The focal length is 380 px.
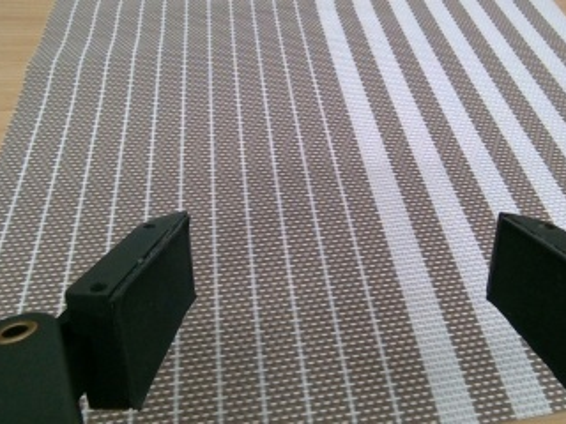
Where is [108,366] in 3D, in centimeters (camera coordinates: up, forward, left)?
(-2.6, 6.6, 2.9)

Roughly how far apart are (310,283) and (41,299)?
91 millimetres

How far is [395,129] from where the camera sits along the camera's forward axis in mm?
170

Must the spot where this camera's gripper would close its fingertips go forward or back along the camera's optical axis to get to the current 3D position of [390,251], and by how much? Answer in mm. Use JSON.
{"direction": "forward", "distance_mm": 26}

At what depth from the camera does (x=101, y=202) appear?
0.505 ft

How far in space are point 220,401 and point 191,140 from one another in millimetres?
106

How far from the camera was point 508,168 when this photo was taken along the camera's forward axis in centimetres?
15.6

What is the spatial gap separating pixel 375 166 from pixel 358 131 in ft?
0.069

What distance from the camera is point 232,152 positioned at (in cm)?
16.6

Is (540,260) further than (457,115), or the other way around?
(457,115)

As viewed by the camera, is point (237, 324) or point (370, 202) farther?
point (370, 202)

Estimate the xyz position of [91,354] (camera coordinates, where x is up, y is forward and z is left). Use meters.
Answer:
(-0.024, 0.066, 0.032)

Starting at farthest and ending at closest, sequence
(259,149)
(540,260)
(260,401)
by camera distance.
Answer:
(259,149) → (260,401) → (540,260)

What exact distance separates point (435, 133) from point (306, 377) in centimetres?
11.7

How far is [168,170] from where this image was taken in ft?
0.530

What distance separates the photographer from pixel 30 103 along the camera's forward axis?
18.5 cm

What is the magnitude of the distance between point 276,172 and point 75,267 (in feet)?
0.269

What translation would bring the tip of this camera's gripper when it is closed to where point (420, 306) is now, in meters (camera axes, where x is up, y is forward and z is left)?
(-0.025, 0.014, -0.029)

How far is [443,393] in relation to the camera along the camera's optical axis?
111mm

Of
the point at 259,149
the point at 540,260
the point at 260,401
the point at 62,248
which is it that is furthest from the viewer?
the point at 259,149

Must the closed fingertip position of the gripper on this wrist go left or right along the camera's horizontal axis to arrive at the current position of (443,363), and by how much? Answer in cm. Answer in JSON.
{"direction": "right", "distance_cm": 3.2}

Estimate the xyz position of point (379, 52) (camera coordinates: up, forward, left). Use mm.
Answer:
(85, 200, -51)

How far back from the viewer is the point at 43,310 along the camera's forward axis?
0.131 metres

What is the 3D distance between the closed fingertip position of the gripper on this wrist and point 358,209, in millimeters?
39

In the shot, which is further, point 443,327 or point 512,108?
point 512,108

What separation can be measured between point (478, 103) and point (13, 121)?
21.6cm

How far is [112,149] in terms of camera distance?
0.554ft
